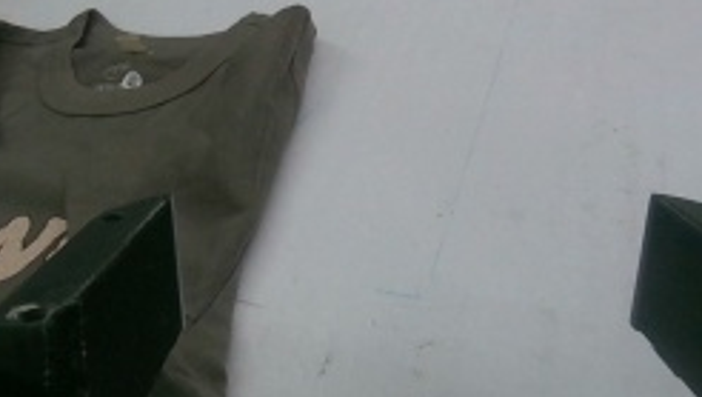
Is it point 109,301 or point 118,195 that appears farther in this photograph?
point 118,195

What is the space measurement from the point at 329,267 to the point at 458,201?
0.049 meters

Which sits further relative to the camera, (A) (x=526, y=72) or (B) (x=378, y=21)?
(B) (x=378, y=21)

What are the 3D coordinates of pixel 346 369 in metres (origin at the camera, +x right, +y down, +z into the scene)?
(-0.001, 0.049, 0.176)

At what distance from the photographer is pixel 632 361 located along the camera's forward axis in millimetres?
159

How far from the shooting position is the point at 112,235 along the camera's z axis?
8.6 centimetres

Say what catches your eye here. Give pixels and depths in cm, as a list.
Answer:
- shirt (161, 141): 27.1 cm

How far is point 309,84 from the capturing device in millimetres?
278

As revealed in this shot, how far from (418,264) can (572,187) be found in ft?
0.187

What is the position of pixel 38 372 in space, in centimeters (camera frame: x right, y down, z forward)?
(-3.3, 1.8, 6.6)

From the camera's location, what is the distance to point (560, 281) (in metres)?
0.180

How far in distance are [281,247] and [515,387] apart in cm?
9.1

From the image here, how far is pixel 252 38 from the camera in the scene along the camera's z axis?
0.286m

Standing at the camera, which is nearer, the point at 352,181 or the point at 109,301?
the point at 109,301

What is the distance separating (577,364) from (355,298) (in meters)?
0.067

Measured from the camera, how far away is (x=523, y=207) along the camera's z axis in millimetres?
201

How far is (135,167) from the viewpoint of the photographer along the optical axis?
26.1 cm

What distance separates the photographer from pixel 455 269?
19.1 centimetres
